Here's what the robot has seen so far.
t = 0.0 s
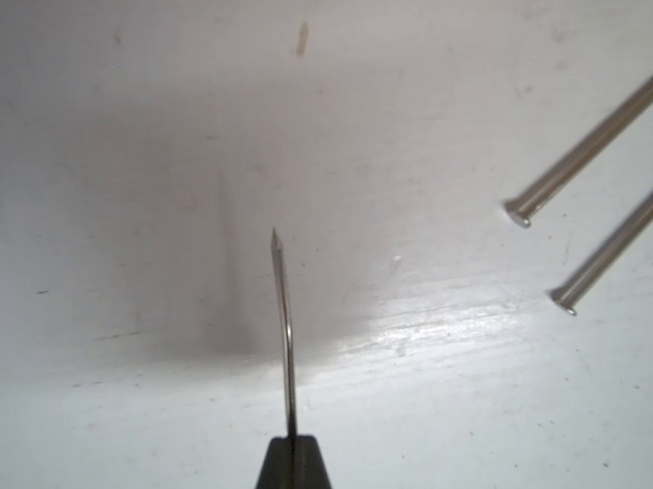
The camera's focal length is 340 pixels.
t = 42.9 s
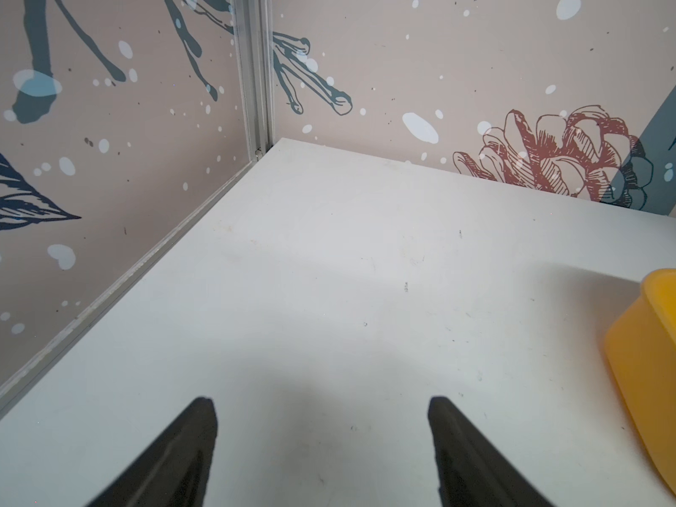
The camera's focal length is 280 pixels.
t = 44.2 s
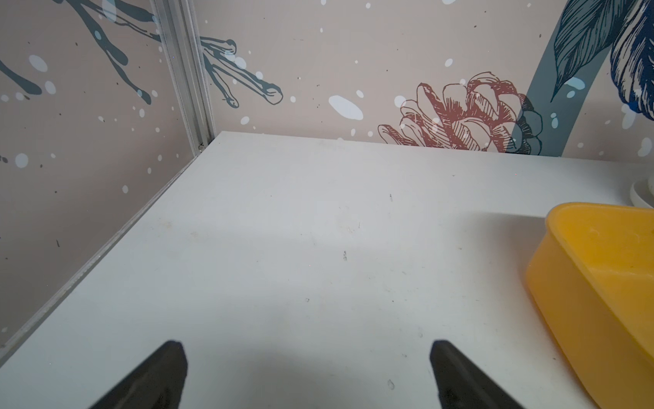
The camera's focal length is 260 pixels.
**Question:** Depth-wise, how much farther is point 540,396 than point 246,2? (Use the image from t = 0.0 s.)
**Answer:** 0.033 m

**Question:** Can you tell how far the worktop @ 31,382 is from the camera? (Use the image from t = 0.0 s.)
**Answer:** 0.115 m

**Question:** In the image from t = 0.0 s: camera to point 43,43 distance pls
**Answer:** 0.092 m

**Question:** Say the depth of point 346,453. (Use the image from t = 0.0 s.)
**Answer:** 0.128 m

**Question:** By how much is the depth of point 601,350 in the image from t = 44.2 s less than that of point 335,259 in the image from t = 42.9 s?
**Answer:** 0.129 m

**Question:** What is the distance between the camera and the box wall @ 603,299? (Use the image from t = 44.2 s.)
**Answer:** 0.165 m

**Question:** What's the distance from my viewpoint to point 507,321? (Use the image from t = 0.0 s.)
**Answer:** 0.120 m

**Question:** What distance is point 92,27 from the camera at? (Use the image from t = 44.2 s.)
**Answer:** 0.268 m

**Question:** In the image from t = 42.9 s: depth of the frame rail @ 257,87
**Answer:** 0.424 m

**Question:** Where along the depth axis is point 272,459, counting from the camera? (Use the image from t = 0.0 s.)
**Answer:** 0.081 m

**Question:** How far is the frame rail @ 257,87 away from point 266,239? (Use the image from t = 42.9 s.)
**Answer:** 0.257 m

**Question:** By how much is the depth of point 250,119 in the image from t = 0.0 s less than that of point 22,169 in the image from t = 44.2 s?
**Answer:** 0.119 m

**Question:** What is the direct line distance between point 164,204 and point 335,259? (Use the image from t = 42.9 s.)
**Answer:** 0.221 m

